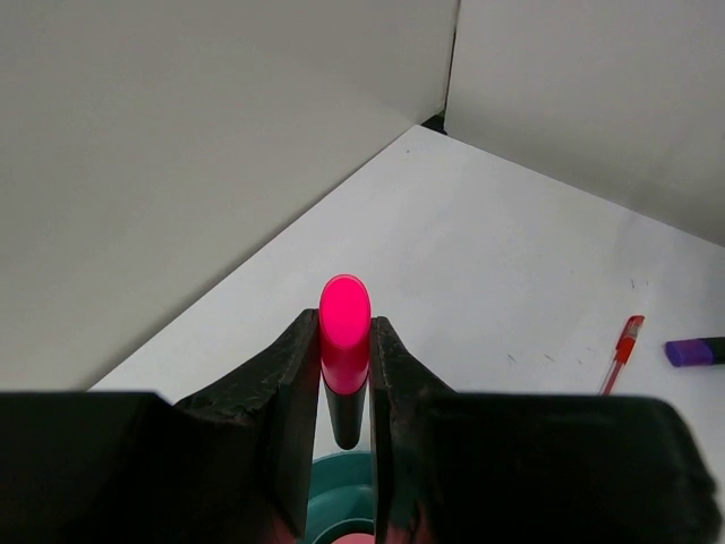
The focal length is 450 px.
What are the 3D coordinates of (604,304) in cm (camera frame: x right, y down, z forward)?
(25.7, 3.0, 47.0)

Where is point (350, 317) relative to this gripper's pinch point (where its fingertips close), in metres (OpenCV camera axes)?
(0.003, -0.005, -0.021)

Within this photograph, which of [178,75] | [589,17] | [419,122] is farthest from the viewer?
[419,122]

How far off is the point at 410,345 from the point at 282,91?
0.277 metres

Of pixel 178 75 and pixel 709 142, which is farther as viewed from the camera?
pixel 709 142

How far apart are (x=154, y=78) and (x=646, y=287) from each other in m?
0.515

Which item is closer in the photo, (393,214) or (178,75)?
(178,75)

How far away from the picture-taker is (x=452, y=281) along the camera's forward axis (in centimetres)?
49.0

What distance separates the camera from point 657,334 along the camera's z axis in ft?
1.461

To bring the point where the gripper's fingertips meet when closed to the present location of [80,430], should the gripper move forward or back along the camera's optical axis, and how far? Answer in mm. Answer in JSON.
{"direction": "back", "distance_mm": 117}

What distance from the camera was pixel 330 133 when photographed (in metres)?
0.526

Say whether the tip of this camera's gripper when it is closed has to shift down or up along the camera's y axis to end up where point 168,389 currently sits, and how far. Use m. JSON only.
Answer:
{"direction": "down", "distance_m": 0.087}

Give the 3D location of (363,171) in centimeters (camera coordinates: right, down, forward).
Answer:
(0.1, -14.4, 61.5)

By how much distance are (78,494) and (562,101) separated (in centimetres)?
68.0

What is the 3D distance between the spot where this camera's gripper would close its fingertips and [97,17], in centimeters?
26.4

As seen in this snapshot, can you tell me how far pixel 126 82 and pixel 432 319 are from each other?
333 millimetres

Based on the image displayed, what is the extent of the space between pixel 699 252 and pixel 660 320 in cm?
13.0

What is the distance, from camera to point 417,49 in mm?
584

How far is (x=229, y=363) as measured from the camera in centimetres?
42.6

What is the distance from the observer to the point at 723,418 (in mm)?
390

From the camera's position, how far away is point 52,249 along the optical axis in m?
0.320

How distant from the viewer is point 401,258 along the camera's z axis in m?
0.513

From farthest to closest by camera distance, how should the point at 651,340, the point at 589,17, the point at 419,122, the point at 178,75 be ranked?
the point at 419,122 → the point at 589,17 → the point at 651,340 → the point at 178,75

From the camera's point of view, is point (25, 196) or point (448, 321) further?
point (448, 321)

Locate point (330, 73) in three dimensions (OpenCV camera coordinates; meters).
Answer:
(-0.034, -0.216, 0.472)

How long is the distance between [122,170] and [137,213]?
41 mm

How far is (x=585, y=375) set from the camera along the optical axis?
1.369 feet
